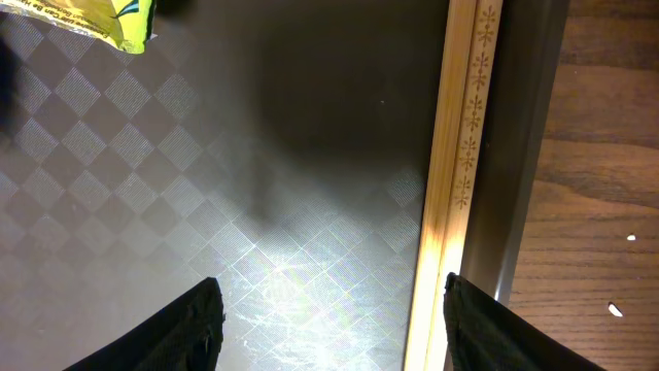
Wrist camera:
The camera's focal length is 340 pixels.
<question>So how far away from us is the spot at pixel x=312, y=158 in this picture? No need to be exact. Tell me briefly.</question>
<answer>Estimated at 119 millimetres.</answer>
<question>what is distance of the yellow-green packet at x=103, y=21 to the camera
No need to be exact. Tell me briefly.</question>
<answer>It's roughly 95 millimetres from the lens.</answer>
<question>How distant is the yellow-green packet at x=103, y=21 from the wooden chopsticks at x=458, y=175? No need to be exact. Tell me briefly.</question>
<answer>Estimated: 120 millimetres.</answer>
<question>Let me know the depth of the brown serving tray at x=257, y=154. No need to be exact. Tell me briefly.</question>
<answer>The camera is 119 millimetres from the brown serving tray at x=257, y=154.</answer>
